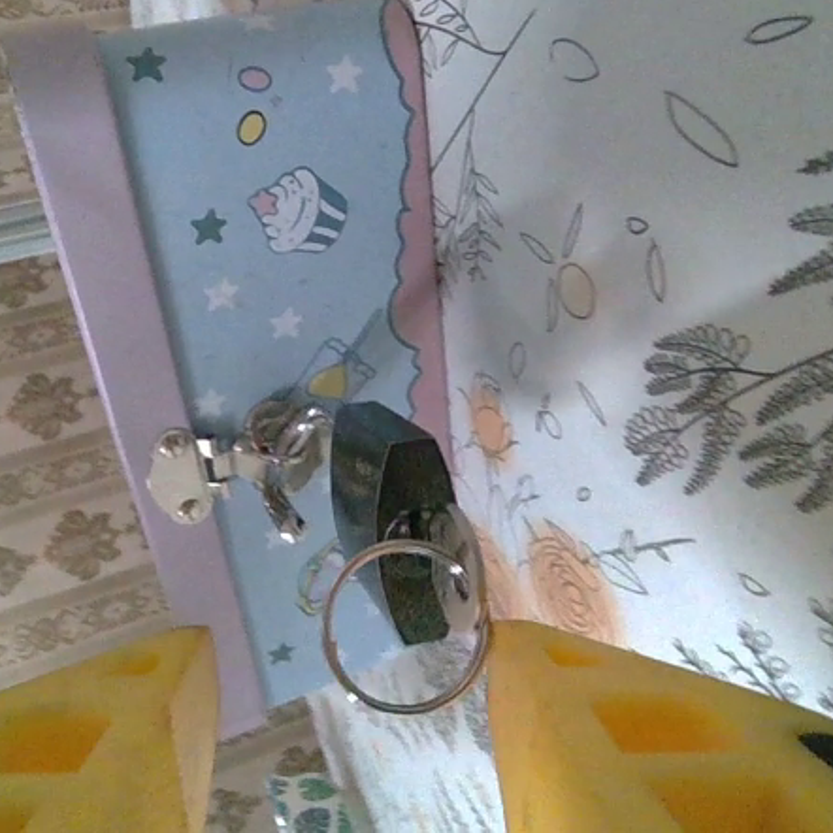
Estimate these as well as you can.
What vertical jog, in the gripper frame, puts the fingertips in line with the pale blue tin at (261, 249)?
34 millimeters up
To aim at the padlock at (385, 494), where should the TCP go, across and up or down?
6 millimeters right, 6 millimeters up
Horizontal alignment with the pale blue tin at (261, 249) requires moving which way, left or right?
Left
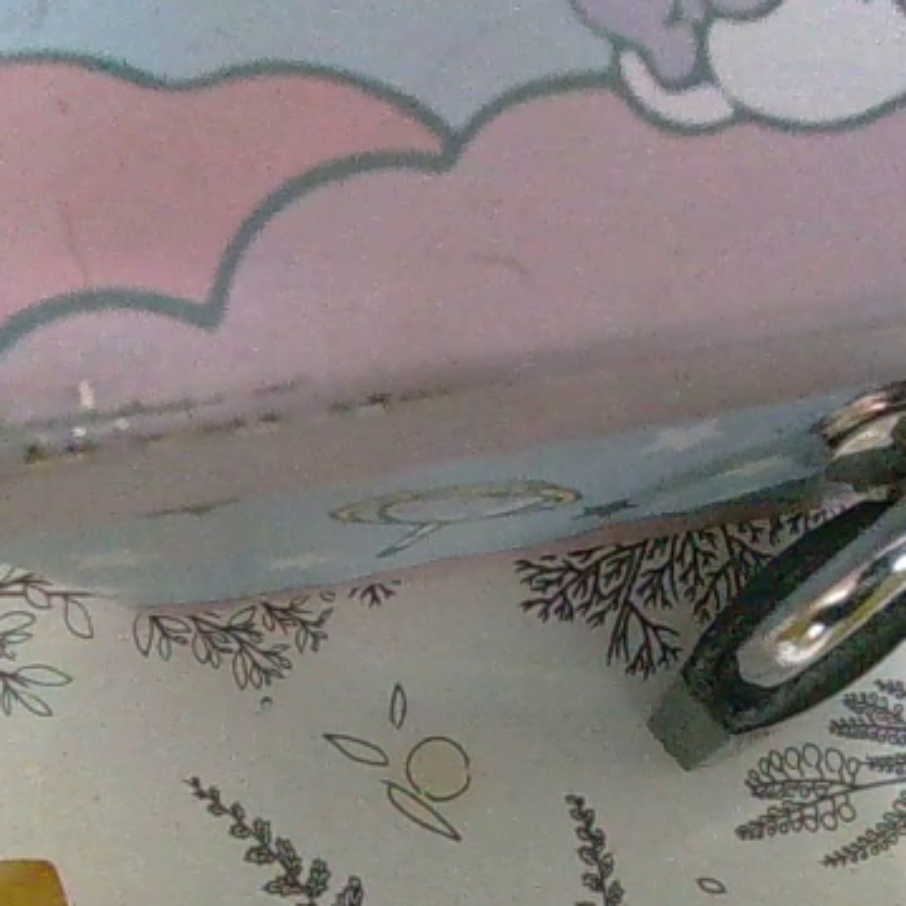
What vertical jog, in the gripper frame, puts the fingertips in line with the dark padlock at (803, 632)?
32 millimeters up
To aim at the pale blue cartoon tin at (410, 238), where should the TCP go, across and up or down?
4 millimeters left, 65 millimeters up
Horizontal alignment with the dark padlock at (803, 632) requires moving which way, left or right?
Right
